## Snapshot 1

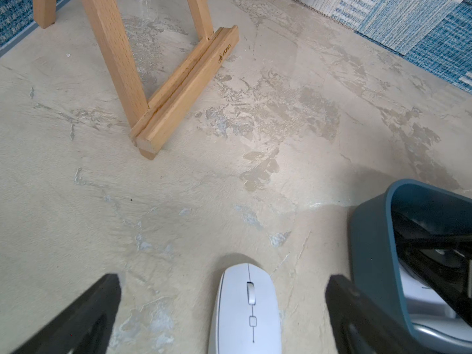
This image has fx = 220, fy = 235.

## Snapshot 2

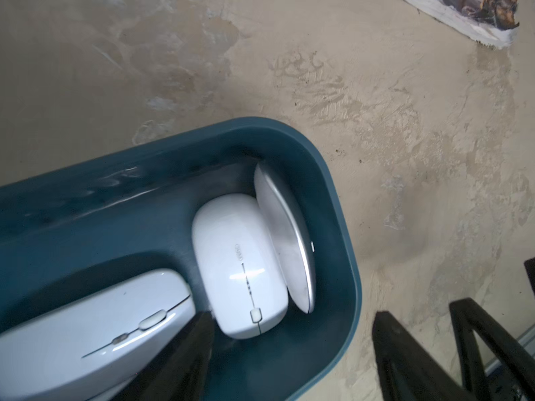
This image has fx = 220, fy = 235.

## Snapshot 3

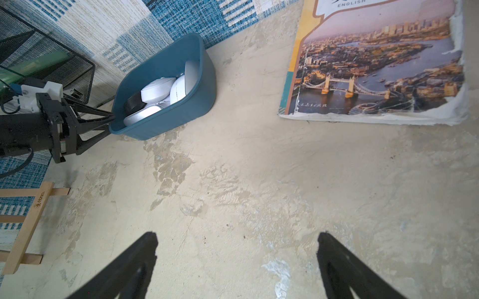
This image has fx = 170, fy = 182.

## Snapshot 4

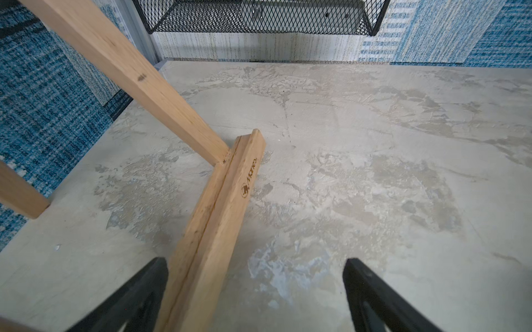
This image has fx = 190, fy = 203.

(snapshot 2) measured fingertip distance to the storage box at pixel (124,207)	13.3 centimeters.
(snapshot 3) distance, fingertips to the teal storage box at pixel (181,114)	27.7 centimeters.
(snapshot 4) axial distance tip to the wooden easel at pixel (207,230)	2.7 centimeters.
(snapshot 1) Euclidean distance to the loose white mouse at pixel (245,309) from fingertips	10.6 centimeters.
